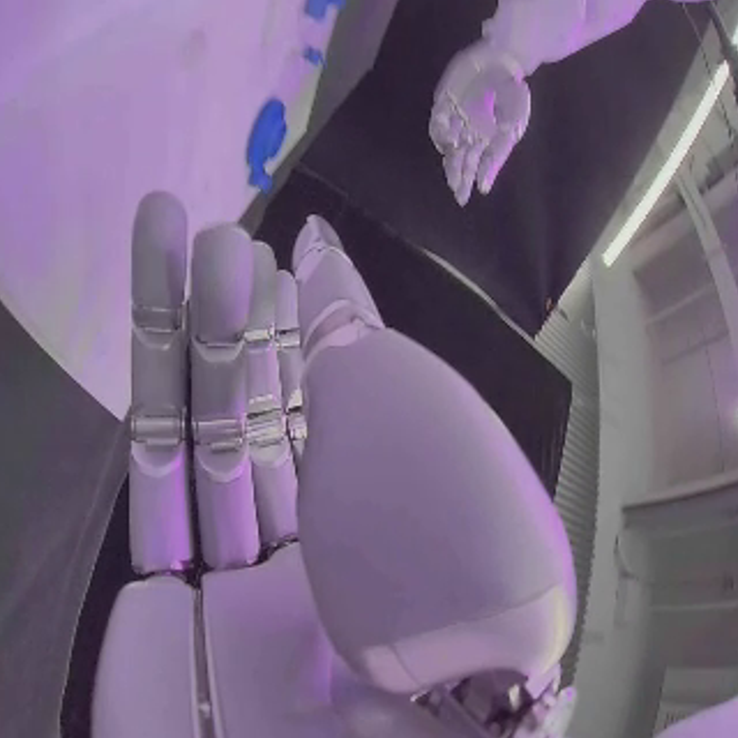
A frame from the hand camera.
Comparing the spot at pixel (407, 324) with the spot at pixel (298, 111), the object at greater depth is the spot at pixel (407, 324).
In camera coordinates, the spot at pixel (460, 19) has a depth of 55.0 centimetres.
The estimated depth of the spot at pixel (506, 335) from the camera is 112.8 centimetres.
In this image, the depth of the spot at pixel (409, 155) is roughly 84.1 centimetres.
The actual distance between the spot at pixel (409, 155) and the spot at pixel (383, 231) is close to 22.7 centimetres.
